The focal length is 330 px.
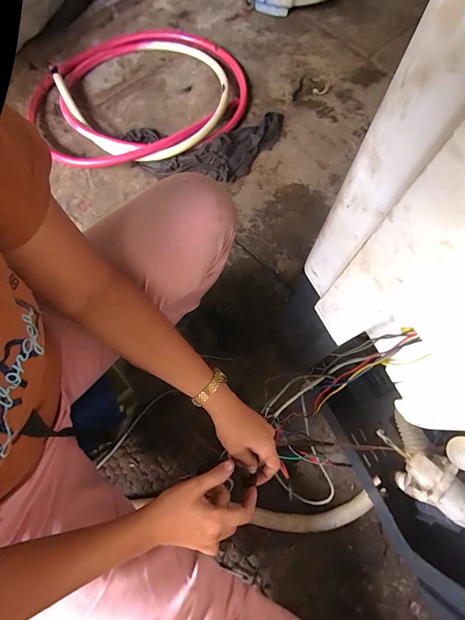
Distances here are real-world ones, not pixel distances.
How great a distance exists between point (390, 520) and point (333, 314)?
420 mm

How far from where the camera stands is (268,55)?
41.66 inches

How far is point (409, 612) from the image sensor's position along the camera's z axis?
64.9 centimetres

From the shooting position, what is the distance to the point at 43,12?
0.882m

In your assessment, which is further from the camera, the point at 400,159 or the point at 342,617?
the point at 342,617

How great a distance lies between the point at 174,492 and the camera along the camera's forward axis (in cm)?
39.9

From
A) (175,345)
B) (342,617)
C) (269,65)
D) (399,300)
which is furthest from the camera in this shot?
(269,65)

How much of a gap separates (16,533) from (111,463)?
0.984 ft

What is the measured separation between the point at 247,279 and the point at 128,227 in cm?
48.6

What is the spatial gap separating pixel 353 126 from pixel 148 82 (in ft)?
2.045

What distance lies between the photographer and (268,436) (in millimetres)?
459

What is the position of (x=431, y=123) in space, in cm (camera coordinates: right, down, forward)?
(12.6, -11.8, 21.1)

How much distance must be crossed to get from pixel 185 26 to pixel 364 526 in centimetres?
148.2

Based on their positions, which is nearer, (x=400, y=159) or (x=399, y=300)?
(x=400, y=159)

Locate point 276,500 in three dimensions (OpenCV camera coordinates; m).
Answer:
(0.089, 0.389, 0.679)

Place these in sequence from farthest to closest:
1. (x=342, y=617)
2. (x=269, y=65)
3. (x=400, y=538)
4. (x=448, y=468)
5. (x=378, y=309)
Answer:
(x=269, y=65) → (x=342, y=617) → (x=400, y=538) → (x=448, y=468) → (x=378, y=309)

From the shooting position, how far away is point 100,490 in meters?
0.511

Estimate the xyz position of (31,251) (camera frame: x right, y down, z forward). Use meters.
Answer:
(-0.178, -0.052, 0.294)

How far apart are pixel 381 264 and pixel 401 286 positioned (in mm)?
26

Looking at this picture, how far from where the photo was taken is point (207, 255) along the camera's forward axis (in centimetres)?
42.2

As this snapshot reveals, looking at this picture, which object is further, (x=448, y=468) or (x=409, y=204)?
(x=448, y=468)

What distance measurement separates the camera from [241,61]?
103.2 centimetres

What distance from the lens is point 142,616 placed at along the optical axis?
42.9 centimetres
